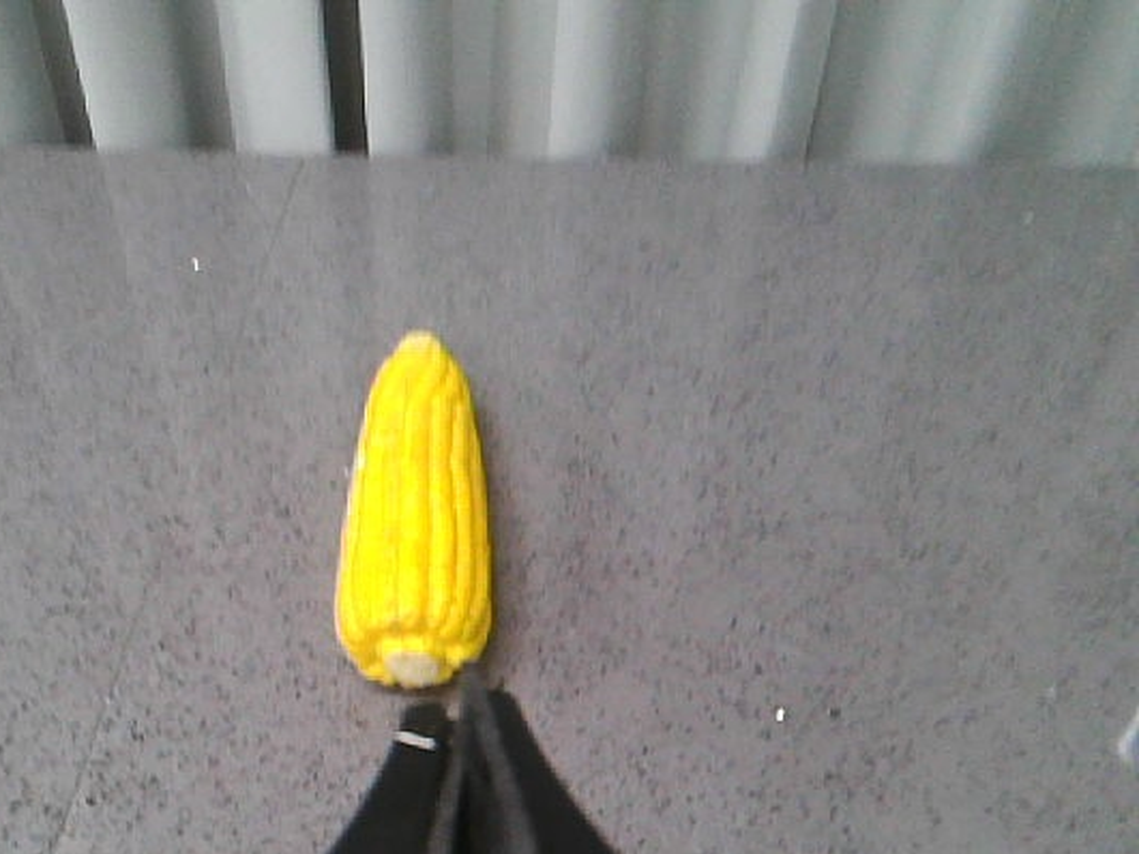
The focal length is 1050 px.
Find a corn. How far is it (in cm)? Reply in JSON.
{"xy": [412, 599], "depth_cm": 32.4}
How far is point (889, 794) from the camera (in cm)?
32.2
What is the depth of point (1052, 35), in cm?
60.5
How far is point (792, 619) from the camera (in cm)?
37.4
